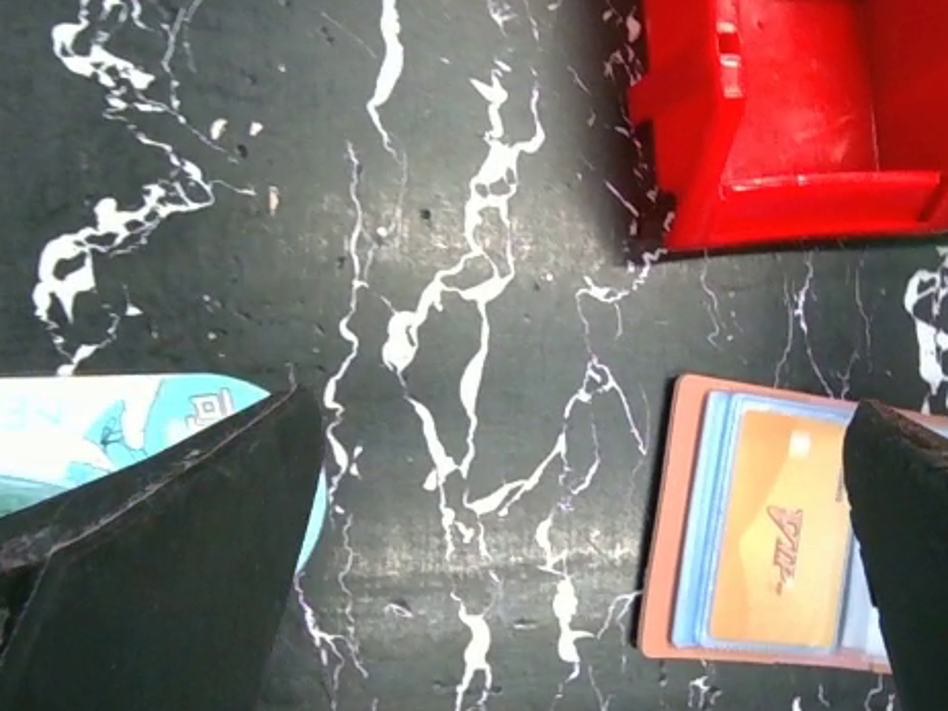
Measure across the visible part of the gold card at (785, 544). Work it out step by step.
Physical span ≈ 8.5 cm
Edges: (772, 642), (803, 417)
Apparent span = √((803 - 772)² + (642 - 417)²) = 227 px
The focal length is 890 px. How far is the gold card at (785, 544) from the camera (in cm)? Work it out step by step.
Distance = focal length · physical span / apparent span = 890 · 8.5 / 227 = 33.3 cm
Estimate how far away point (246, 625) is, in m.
0.118
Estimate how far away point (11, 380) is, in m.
0.266
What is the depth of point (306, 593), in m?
0.292
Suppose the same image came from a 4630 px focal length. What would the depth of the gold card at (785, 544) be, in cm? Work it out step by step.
Distance = focal length · physical span / apparent span = 4630 · 8.5 / 227 = 173.4 cm
